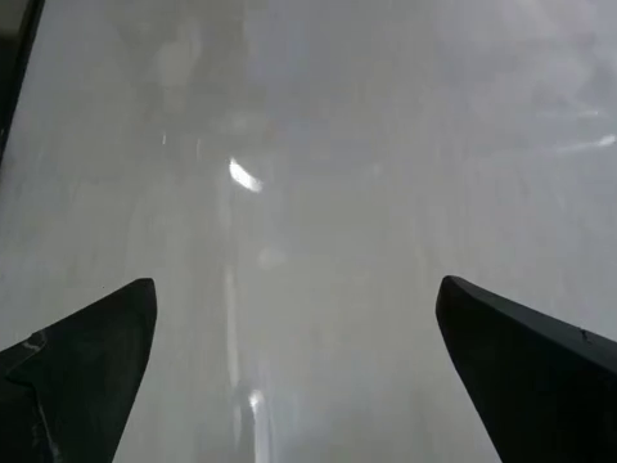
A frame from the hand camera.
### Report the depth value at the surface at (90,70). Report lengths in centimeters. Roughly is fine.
~32 centimeters

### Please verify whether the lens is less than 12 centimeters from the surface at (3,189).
no

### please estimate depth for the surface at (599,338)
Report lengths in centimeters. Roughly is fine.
~8 centimeters

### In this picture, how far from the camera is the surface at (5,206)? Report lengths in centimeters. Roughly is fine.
~26 centimeters

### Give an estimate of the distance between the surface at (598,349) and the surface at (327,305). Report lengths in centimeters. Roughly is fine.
~16 centimeters

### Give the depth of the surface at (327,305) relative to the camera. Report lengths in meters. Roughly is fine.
~0.23 meters

